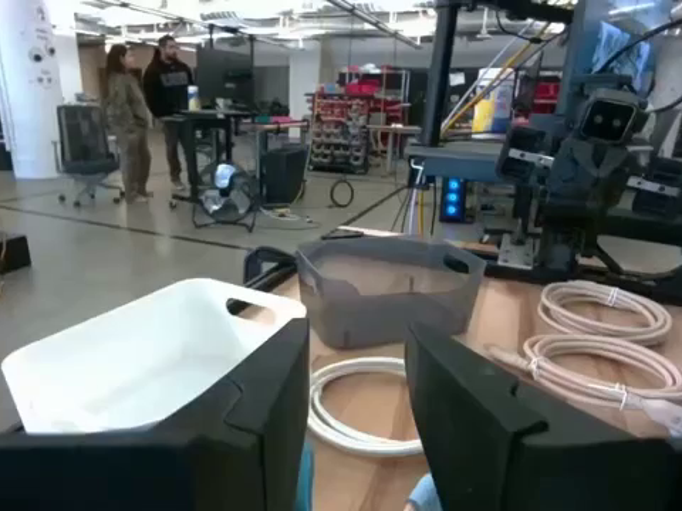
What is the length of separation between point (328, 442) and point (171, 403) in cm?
13.4

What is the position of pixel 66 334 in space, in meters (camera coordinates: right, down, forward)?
(-0.197, 0.057, 0.317)

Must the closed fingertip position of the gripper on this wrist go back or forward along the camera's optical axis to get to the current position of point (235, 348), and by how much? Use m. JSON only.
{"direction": "forward", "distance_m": 0.289}

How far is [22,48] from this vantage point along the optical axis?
4.599m

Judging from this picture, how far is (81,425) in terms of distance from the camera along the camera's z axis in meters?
0.275

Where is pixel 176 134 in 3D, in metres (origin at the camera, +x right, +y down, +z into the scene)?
(-1.592, -1.177, 4.392)

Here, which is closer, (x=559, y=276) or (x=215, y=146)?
(x=559, y=276)

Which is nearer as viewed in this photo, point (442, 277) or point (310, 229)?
point (442, 277)

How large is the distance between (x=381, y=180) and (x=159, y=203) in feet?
8.611

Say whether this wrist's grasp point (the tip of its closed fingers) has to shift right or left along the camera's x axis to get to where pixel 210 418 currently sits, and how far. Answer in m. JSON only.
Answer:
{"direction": "left", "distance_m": 0.022}

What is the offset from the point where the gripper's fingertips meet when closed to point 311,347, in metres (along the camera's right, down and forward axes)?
(-0.036, 0.078, 0.385)

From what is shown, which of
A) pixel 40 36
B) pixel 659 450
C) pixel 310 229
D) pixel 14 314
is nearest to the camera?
pixel 659 450

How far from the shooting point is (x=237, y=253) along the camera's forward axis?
11.367 ft

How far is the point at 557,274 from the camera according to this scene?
2.278 feet

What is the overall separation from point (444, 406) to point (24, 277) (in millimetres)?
3442

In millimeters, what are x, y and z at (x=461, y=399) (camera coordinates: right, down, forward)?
(19, 23, 75)

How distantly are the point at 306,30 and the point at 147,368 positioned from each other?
5.498 meters

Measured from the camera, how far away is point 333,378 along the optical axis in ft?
1.441

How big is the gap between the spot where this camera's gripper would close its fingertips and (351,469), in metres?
0.258

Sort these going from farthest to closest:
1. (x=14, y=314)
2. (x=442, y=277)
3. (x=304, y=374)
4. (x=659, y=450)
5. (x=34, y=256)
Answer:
(x=34, y=256) > (x=14, y=314) > (x=442, y=277) > (x=304, y=374) > (x=659, y=450)

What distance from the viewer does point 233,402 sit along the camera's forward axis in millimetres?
66

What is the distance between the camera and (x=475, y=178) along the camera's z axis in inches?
44.40

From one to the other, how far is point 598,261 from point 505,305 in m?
0.259

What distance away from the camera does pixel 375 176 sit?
5832mm

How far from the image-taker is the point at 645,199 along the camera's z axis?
0.512m

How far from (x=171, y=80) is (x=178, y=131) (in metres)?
0.460

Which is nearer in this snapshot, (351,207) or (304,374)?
(304,374)
